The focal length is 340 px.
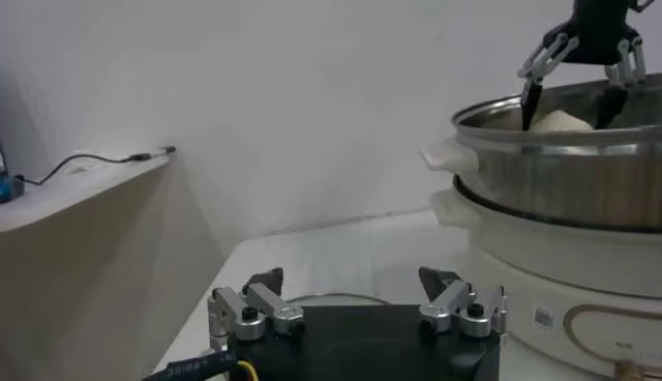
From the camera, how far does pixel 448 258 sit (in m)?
0.518

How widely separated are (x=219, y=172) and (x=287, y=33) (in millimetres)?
300

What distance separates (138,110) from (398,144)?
1.703 ft

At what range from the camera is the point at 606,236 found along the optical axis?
0.238 m

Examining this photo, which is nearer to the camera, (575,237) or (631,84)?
(575,237)

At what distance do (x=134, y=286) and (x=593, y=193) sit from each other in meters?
0.883

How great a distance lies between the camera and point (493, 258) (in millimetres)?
336

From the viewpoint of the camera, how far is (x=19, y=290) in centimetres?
80.9

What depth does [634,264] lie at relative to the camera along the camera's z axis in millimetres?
240

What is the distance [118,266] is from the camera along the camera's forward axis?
2.550 feet

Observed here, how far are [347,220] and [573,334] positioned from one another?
47.4 centimetres

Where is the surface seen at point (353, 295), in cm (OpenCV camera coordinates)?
(2.6, 14.0, 46.8)

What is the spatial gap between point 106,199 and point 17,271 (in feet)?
1.034

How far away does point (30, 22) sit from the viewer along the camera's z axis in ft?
2.056

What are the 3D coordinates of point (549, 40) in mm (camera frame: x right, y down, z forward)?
(241, -171, 377)

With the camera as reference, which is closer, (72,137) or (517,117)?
(517,117)

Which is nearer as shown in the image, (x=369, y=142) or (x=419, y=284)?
(x=419, y=284)

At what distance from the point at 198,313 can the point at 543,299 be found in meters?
0.444

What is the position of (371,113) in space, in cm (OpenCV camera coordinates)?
(7.2, -15.3, 64.8)

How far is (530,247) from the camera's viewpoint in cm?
28.9

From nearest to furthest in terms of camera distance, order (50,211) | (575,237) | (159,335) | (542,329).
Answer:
(575,237) → (542,329) → (50,211) → (159,335)

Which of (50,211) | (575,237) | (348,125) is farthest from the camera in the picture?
(348,125)

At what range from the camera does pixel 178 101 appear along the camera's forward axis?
0.659 m
